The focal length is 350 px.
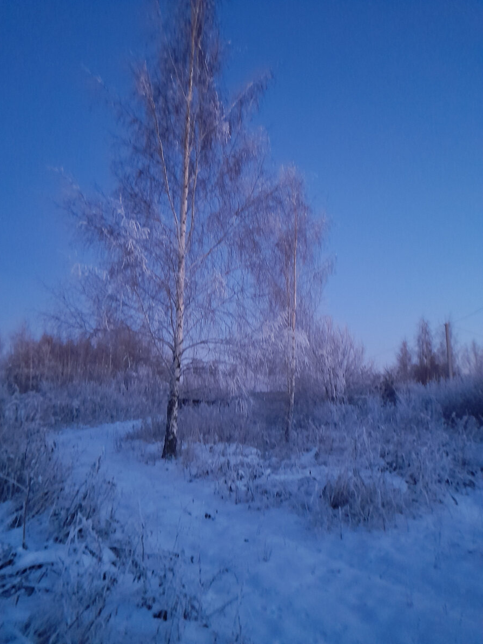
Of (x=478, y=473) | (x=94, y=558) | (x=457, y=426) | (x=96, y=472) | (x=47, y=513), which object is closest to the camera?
(x=94, y=558)

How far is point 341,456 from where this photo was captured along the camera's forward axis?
6.84m

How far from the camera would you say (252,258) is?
713 centimetres

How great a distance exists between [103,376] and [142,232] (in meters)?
14.7

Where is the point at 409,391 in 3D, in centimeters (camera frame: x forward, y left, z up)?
(1499, -724, -300)

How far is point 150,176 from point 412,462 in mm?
7034

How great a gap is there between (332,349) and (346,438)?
17.1ft

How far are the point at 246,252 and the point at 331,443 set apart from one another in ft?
15.3

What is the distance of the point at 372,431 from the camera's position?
8361 mm

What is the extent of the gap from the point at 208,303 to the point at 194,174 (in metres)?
2.73

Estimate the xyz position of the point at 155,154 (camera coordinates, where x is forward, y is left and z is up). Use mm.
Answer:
(6938, 1715, 3332)

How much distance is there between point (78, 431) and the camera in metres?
10.6

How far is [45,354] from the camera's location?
756 inches

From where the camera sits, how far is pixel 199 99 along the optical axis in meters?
7.02

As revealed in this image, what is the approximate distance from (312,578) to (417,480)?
2.82m

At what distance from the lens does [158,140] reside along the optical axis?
6743mm

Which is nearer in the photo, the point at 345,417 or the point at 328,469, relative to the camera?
the point at 328,469

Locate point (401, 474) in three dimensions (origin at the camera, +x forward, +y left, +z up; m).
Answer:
(5.47, -2.52, -2.40)

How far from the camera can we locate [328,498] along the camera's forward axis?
4578 millimetres

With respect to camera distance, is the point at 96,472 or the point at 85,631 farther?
the point at 96,472

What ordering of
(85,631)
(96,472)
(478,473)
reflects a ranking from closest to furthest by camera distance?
(85,631) < (96,472) < (478,473)

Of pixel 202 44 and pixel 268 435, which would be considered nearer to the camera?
pixel 202 44
